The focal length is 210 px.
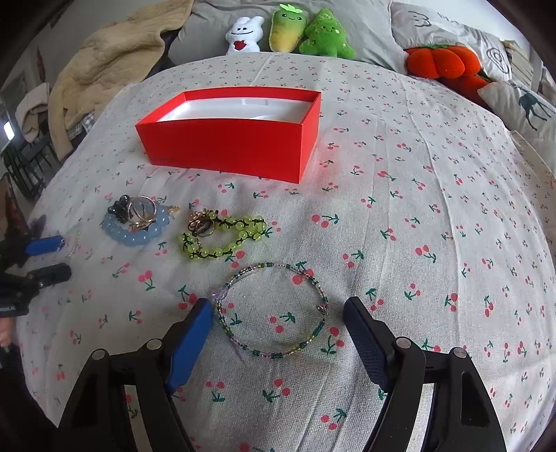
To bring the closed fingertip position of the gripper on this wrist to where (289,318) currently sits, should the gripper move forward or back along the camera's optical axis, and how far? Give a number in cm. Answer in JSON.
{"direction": "back", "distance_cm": 2.0}

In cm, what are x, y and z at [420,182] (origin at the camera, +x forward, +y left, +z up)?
(17.0, -13.8, 6.0)

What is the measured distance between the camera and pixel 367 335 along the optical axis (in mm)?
78

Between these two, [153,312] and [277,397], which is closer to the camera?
[277,397]

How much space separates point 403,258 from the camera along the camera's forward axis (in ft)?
0.419

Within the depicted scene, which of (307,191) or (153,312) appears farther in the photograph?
(307,191)

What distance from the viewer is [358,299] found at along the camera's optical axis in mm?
101

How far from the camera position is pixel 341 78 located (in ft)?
0.990

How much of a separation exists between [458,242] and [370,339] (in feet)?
0.433

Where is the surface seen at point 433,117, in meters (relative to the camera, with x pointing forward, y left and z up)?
(0.261, -0.280, 0.230)

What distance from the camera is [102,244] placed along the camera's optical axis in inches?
5.77

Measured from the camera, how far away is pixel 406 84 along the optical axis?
0.984 ft

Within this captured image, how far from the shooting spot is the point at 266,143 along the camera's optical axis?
0.151m

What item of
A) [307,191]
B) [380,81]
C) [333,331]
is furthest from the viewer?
[380,81]

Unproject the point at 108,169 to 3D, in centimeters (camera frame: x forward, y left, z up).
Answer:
(20.8, 23.1, 10.2)

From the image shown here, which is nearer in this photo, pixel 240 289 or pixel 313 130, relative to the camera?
pixel 240 289

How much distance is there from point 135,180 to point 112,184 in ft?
0.132

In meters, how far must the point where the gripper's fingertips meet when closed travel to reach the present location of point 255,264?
0.029

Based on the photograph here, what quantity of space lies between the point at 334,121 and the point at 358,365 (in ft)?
0.841

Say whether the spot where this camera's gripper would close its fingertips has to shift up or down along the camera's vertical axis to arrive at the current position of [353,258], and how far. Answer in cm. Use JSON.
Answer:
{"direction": "up", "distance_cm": 2.7}

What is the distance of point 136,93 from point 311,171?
2.102 feet

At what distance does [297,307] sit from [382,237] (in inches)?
3.04

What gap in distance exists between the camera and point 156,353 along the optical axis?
0.209 feet

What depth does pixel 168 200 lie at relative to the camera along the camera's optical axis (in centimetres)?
17.3

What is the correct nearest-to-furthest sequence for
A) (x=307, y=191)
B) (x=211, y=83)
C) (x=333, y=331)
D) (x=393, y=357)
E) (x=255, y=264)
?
(x=393, y=357) → (x=333, y=331) → (x=255, y=264) → (x=307, y=191) → (x=211, y=83)

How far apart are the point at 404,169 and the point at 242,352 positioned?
212 mm

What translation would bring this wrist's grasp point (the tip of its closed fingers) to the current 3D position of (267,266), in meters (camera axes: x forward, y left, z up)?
(0.003, 0.008, 0.023)
